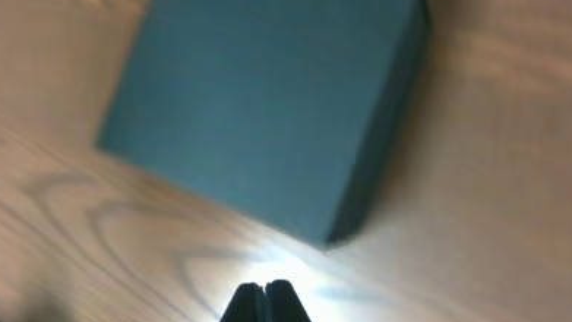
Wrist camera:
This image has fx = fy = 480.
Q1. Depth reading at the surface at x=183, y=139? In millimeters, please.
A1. about 339 mm

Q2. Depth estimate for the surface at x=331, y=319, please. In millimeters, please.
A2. about 378 mm

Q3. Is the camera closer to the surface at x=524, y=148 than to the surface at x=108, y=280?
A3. yes

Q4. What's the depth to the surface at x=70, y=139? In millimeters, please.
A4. about 499 mm

